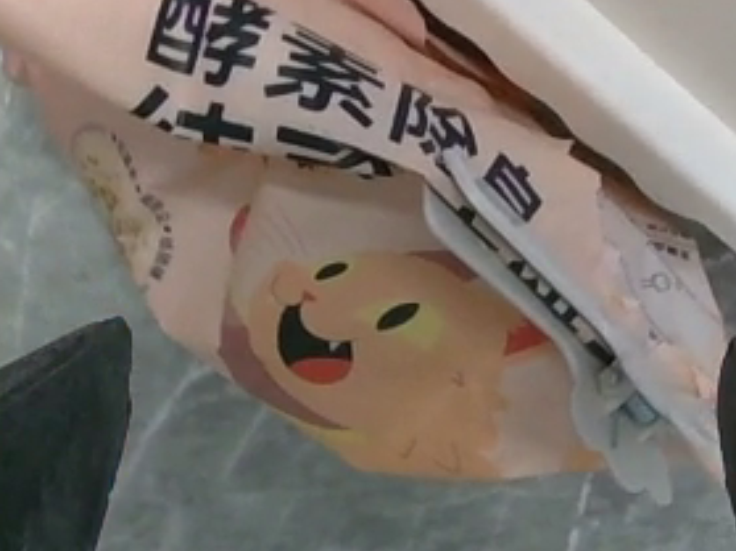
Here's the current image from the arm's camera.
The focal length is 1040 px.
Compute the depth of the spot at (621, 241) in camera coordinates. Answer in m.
0.286 m
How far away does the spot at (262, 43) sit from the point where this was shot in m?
0.210 m
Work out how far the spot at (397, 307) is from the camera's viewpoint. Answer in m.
0.276 m
